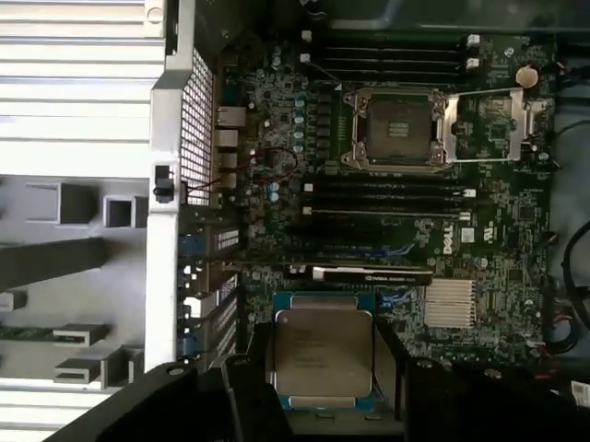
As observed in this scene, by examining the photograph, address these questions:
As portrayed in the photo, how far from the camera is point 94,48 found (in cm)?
36.7

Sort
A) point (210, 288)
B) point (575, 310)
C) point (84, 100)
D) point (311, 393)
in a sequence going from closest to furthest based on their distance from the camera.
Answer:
point (311, 393), point (210, 288), point (575, 310), point (84, 100)

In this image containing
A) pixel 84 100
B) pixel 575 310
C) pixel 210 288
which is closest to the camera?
pixel 210 288

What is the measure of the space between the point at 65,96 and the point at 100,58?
2.08 inches

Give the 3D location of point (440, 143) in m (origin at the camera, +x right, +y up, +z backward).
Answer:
(0.131, 0.075, -0.329)

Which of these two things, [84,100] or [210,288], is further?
[84,100]

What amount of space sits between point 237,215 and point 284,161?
0.067m

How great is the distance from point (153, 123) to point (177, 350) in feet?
0.428

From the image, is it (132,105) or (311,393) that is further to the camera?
(132,105)

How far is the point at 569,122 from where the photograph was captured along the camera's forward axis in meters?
0.348

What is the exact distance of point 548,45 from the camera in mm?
331

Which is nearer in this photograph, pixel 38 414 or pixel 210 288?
pixel 210 288

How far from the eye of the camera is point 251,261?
10.99 inches

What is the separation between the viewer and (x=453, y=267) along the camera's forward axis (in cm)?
33.9

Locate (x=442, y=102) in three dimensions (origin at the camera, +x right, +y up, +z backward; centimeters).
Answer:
(13.4, 11.2, -32.9)

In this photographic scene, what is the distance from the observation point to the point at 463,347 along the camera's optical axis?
339 millimetres

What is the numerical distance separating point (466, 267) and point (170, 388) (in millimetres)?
312

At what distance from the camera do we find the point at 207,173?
0.300m

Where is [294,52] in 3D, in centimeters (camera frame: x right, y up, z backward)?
(-0.1, 16.0, -33.6)

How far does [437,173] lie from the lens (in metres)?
0.336

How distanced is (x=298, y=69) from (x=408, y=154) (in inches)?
5.07

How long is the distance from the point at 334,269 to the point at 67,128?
310 mm

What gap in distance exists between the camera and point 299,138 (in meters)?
0.337
